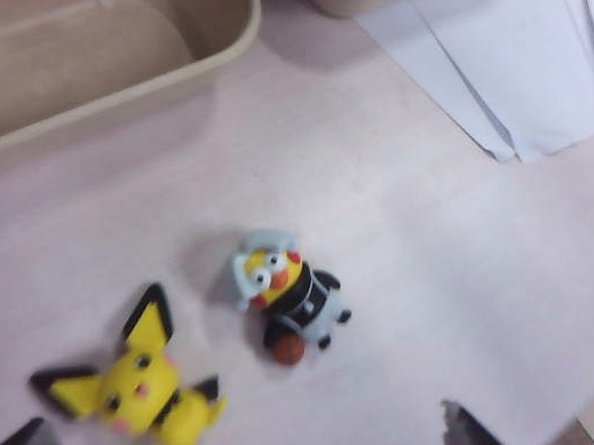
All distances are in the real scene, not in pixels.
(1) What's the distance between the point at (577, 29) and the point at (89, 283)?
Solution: approx. 36.1cm
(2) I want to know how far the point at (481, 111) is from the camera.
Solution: approx. 32.5cm
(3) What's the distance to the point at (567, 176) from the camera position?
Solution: approx. 32.0cm
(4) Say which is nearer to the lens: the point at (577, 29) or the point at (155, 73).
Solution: the point at (155, 73)
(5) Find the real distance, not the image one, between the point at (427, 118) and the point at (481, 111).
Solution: approx. 3.8cm
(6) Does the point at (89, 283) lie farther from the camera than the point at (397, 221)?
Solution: no
